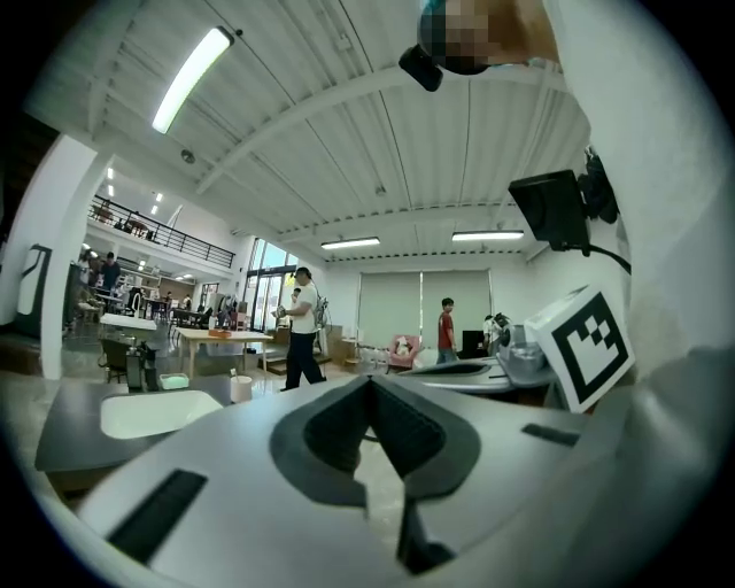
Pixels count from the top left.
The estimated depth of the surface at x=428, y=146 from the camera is 129.1 centimeters.
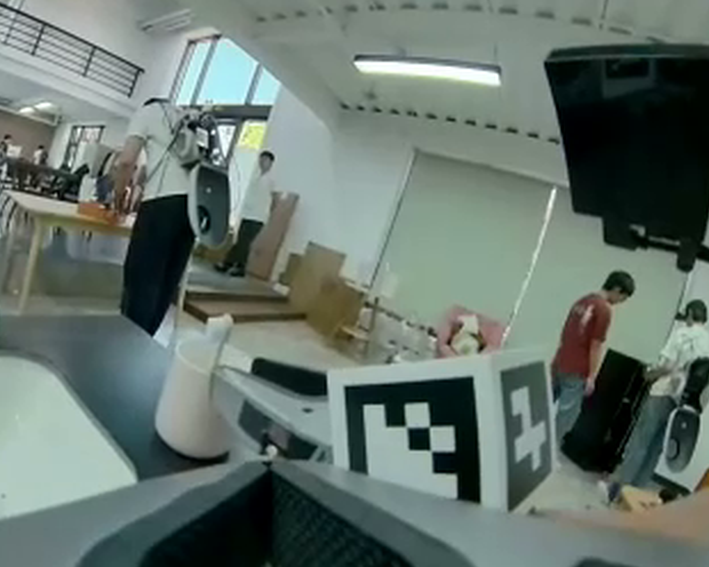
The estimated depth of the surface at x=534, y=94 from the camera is 272.6 centimeters.
